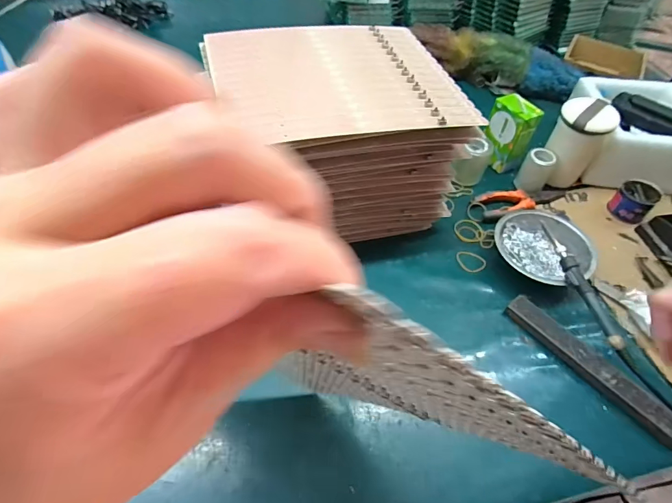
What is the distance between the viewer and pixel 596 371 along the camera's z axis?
1.456 feet

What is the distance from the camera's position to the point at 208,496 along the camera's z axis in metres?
0.36

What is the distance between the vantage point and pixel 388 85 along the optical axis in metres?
0.46

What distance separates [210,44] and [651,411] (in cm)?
66.0

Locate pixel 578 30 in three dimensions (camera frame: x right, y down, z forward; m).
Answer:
(0.542, -0.494, 0.872)

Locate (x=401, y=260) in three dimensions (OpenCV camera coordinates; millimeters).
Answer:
(90, 12, 541)

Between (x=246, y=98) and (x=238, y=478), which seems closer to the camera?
(x=238, y=478)

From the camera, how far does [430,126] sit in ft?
1.35

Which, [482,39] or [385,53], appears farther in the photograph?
[482,39]

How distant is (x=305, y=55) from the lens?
486 millimetres

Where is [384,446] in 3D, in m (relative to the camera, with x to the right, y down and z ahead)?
(0.050, 0.197, 0.395)

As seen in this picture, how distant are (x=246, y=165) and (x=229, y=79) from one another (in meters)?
0.41

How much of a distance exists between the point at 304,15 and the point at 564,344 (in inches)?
38.12

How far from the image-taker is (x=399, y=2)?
904 millimetres

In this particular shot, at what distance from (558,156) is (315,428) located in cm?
52.3

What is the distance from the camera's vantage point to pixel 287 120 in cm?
39.5

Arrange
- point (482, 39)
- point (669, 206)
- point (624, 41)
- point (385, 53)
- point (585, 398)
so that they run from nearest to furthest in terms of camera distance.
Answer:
1. point (585, 398)
2. point (385, 53)
3. point (669, 206)
4. point (482, 39)
5. point (624, 41)

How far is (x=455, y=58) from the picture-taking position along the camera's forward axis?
31.28 inches

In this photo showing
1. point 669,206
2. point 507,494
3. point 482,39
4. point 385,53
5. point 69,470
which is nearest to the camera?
point 69,470

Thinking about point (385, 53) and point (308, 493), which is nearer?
point (308, 493)

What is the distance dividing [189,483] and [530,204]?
22.64 inches

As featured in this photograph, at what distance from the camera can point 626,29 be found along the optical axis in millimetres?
908

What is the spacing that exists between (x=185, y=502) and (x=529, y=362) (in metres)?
0.40
